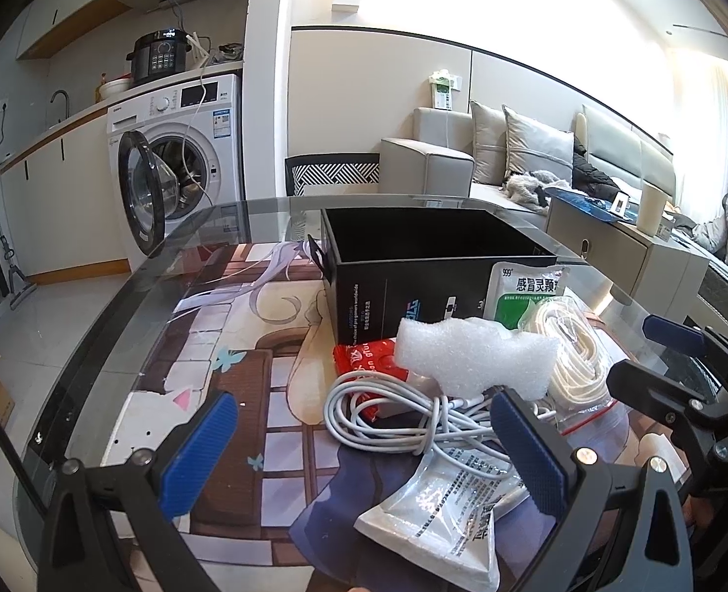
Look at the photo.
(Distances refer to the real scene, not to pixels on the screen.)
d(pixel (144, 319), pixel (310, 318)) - 17 centimetres
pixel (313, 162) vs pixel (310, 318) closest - Pixel (310, 318)
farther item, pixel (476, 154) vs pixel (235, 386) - Pixel (476, 154)
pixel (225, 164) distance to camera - 99 centimetres
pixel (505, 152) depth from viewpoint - 132 centimetres
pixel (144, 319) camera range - 24 centimetres
